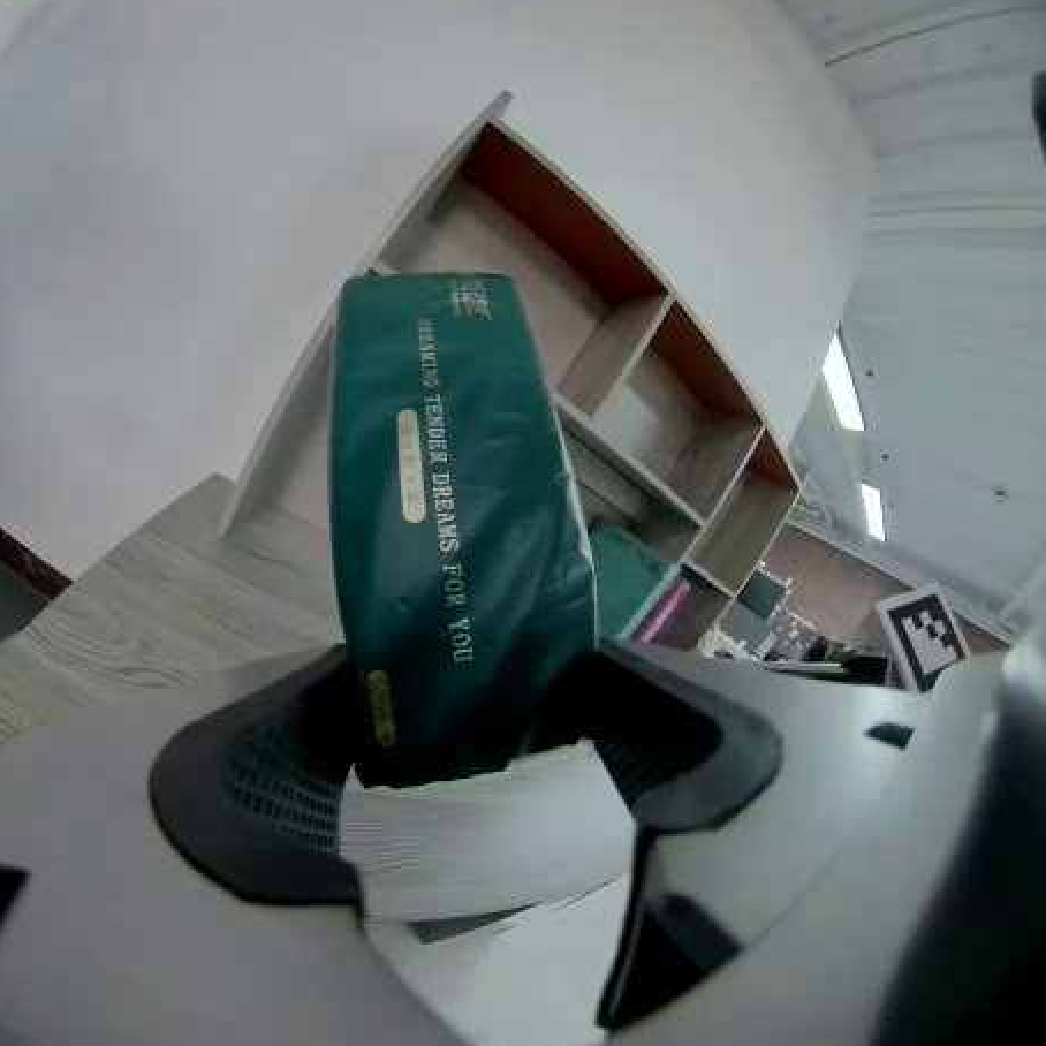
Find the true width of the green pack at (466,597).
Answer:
The real width of the green pack at (466,597) is roughly 7.5cm.
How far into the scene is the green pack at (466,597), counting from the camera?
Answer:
The distance from the camera to the green pack at (466,597) is 9.4cm.
